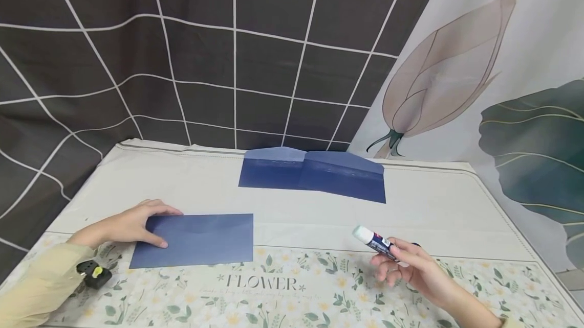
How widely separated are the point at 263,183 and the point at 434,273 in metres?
0.389

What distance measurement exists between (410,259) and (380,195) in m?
0.262

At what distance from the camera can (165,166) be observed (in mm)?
594

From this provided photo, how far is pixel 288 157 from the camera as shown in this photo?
0.658 meters

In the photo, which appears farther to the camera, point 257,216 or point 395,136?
point 395,136

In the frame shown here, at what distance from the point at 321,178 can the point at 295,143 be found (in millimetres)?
126

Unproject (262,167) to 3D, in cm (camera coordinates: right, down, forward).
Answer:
(-7.7, 0.9, 62.9)

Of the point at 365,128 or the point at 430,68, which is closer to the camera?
the point at 430,68

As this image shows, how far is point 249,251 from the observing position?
1.511 feet

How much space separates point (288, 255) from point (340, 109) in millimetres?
371

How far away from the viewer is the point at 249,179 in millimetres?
596

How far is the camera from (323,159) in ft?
2.147

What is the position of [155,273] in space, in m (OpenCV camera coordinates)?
(-0.238, 0.214, 0.412)

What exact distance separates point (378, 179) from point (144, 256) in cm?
55.1

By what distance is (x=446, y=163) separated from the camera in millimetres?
696

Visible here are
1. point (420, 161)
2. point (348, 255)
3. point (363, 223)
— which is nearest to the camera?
point (348, 255)

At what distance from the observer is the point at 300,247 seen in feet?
1.574

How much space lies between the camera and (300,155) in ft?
2.183

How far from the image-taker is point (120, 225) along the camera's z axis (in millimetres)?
386

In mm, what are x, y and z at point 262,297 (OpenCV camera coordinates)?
(-51, 253, 405)

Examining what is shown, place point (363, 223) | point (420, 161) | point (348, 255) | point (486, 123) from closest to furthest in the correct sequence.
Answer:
1. point (348, 255)
2. point (363, 223)
3. point (486, 123)
4. point (420, 161)

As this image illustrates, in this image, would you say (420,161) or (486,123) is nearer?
(486,123)

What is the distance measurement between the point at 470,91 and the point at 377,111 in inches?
7.45
